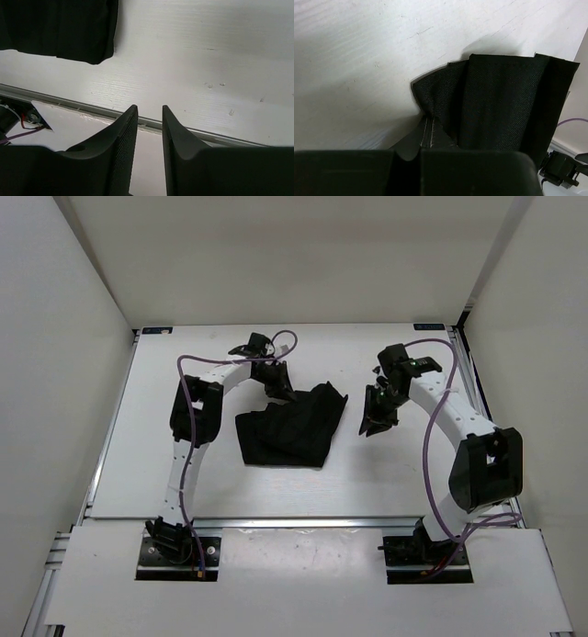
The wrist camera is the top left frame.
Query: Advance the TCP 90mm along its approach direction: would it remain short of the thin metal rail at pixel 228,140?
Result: No
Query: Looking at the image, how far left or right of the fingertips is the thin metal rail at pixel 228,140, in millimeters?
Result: Right by 118mm
